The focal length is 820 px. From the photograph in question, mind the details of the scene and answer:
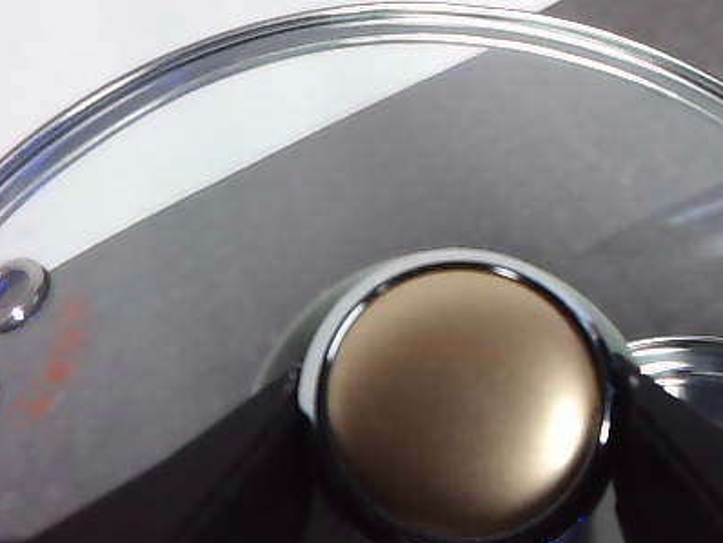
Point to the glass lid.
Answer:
(195, 169)

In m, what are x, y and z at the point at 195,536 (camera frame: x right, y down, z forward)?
(-0.016, 0.026, 0.088)

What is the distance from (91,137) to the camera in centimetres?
20.0

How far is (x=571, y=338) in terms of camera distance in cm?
10.9

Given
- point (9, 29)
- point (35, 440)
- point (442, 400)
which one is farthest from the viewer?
point (9, 29)

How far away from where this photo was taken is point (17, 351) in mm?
225

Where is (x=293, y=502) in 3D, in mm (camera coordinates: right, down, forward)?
(-9, 31, 117)

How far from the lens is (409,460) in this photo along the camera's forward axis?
0.104 metres

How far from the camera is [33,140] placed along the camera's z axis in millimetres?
198

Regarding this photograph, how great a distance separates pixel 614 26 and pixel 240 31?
66.9 cm

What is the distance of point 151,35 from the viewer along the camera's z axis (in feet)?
2.322

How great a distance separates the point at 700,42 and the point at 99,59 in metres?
0.534

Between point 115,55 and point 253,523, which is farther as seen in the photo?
point 115,55

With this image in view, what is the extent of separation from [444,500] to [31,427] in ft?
0.487

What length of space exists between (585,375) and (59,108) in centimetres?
70.2

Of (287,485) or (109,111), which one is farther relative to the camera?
(109,111)

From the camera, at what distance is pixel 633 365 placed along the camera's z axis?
12.2 cm

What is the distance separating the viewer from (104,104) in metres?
0.198
